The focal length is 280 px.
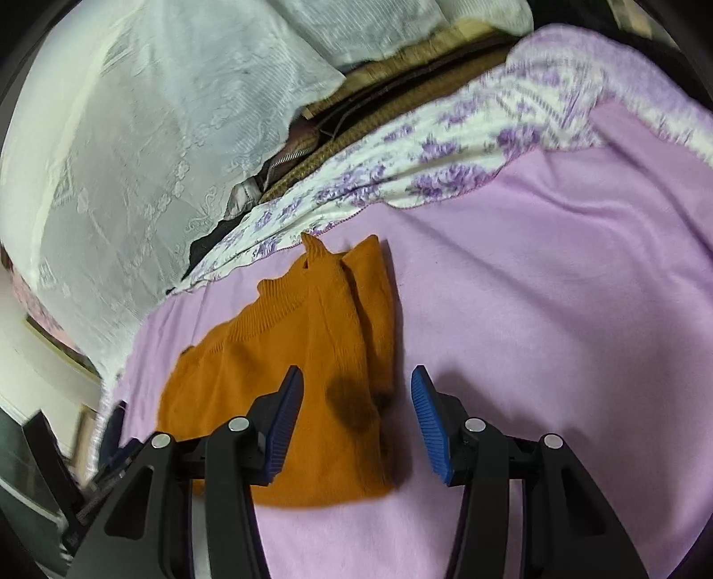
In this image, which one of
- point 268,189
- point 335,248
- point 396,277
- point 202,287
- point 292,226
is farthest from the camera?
point 268,189

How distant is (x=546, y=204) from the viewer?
141 millimetres

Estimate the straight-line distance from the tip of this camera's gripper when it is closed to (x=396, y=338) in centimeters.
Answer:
4.2

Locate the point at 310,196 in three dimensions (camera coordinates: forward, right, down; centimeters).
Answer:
(30.8, -5.8, -12.8)

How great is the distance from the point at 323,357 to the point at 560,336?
0.123 meters

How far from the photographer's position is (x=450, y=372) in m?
0.129

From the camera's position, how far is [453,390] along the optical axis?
0.403 ft

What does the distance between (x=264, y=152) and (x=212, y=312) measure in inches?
12.83

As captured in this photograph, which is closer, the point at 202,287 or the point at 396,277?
the point at 396,277

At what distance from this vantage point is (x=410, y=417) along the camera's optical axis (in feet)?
0.418

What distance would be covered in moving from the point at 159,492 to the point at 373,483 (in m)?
0.091

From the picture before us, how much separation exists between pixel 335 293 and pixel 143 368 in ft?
1.898

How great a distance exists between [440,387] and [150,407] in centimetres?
48.9

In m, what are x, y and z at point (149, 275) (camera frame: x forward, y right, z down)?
(0.666, -0.649, -0.084)

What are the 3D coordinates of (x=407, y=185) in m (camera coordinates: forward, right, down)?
(0.223, 0.043, -0.103)

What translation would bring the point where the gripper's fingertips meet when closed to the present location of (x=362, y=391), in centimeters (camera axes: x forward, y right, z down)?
(0.0, 0.1, 0.7)

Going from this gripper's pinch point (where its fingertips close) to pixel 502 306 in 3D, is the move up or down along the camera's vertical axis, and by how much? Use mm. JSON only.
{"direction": "up", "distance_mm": 35}

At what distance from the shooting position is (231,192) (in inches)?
21.03

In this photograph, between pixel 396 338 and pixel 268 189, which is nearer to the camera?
pixel 396 338

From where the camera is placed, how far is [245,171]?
0.490 metres

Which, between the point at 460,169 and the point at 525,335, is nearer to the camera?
the point at 525,335

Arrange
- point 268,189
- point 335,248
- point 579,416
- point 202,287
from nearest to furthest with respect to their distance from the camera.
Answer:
point 579,416
point 335,248
point 202,287
point 268,189

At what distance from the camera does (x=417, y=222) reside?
0.199m

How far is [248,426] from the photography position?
75 mm

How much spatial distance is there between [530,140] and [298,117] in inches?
16.86

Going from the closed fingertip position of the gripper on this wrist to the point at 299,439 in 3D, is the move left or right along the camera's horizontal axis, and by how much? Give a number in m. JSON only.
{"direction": "left", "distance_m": 0.034}

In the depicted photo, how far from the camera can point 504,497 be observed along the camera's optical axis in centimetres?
4.5
